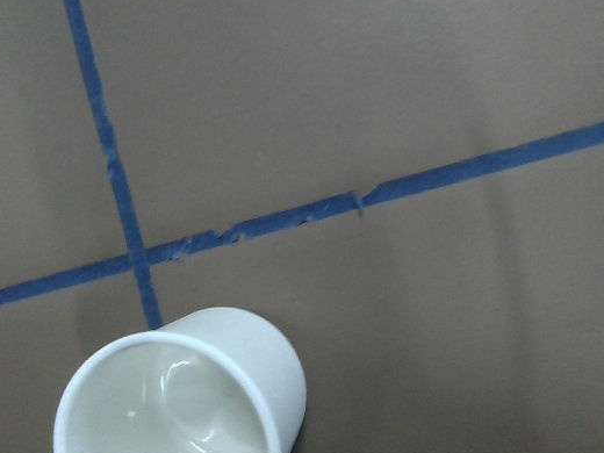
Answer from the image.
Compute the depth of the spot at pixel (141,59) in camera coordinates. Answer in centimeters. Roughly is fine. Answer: 30 centimeters.
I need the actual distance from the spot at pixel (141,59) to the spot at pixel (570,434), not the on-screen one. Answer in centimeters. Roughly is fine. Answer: 29 centimeters.
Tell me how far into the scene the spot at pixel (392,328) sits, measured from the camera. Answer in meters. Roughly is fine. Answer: 0.28 meters.
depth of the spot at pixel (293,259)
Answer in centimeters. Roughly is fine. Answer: 28 centimeters.
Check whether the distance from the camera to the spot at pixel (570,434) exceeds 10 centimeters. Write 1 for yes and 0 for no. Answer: 1
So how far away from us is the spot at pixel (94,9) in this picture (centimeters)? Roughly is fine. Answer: 30 centimeters.
